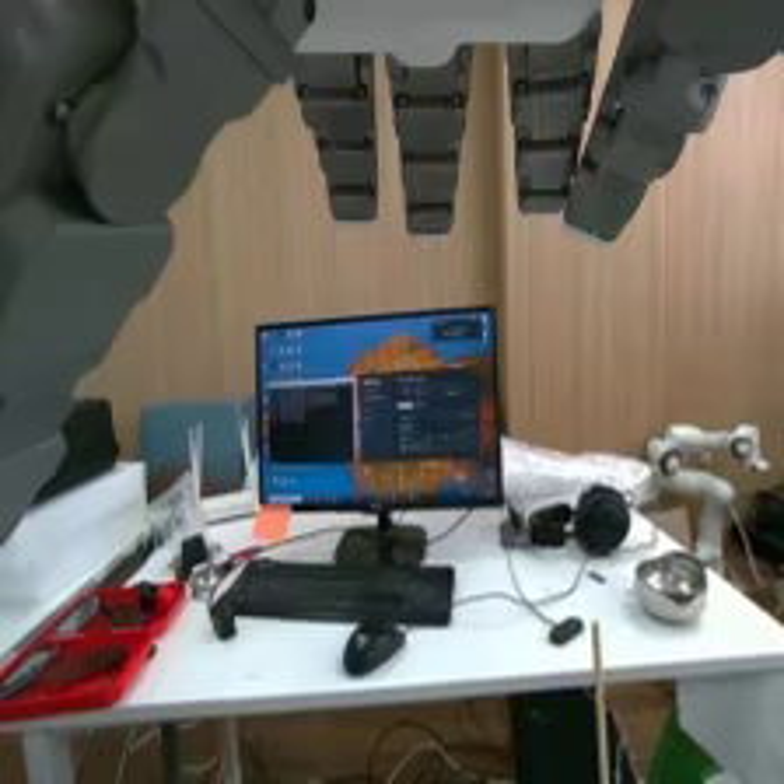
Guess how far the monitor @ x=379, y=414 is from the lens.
about 105.7 centimeters
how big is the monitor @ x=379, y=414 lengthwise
about 53.3 centimeters
